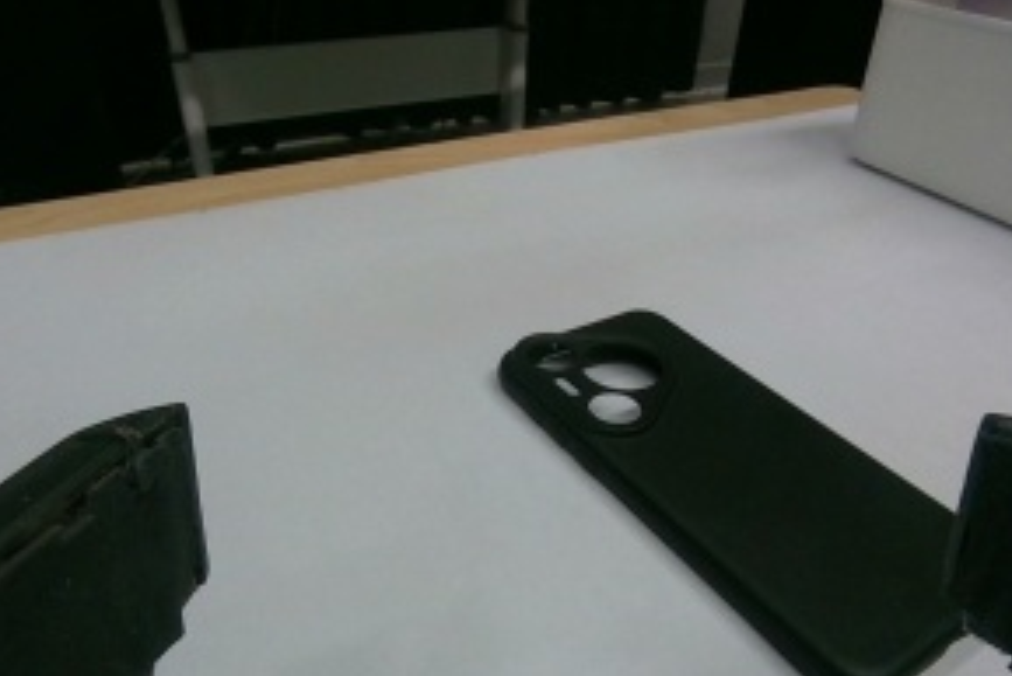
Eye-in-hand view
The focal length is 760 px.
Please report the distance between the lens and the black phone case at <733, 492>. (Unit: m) About 0.227 metres from the camera.
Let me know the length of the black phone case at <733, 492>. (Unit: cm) Roughly 16.3 centimetres.
